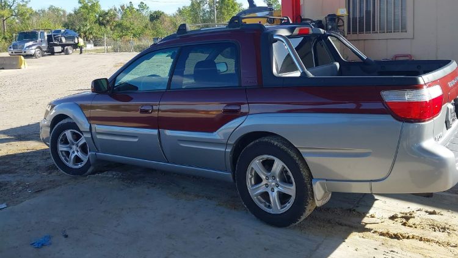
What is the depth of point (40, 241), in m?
3.60
